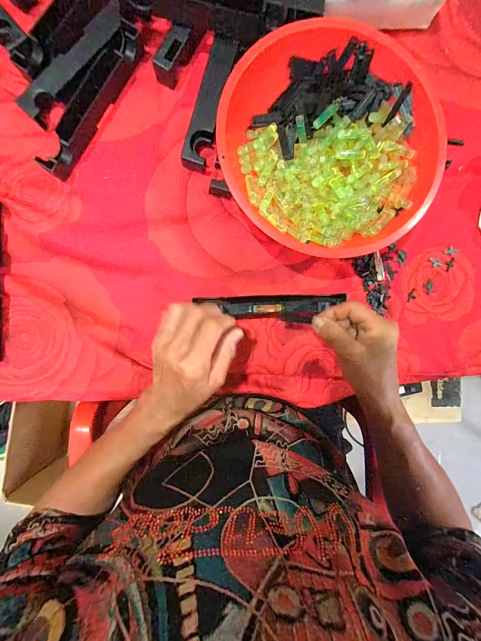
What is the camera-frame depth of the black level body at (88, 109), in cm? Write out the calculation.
Edge pixels: (136, 28), (47, 171)
Actual span parallel to the image plane ≈ 20.1 cm
Span in pixels = √((136 - 47)² + (171 - 28)²) = 168 px
Focal length ≈ 280 px
Depth = focal length · actual span / span in pixels = 280 · 20.1 / 168 = 33.5 cm
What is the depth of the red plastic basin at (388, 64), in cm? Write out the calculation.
Edge pixels: (326, 16), (326, 258)
Actual span parallel to the image plane ≈ 28.8 cm
Span in pixels = 258 - 16 = 242 px
Depth = focal length · actual span / span in pixels = 280 · 28.8 / 242 = 33.3 cm
